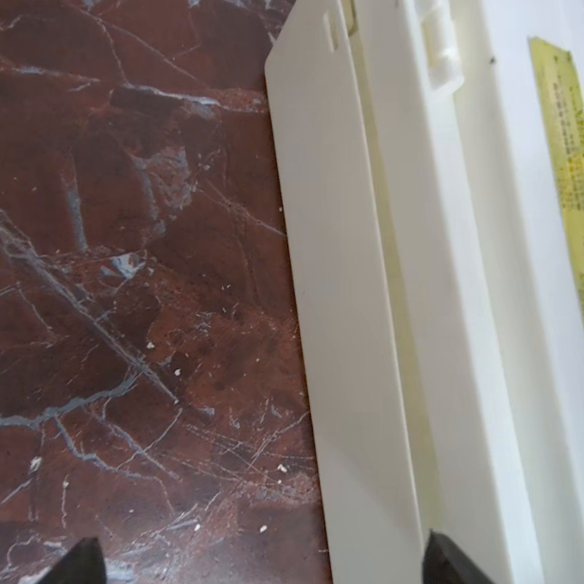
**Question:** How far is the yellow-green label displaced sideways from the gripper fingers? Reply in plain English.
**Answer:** Should be 100 mm to the right.

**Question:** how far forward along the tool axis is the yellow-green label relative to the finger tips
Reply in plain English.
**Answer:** Estimated 89 mm.

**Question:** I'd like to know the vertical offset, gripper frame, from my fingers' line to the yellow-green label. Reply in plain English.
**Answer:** Shift 90 mm up to line up.

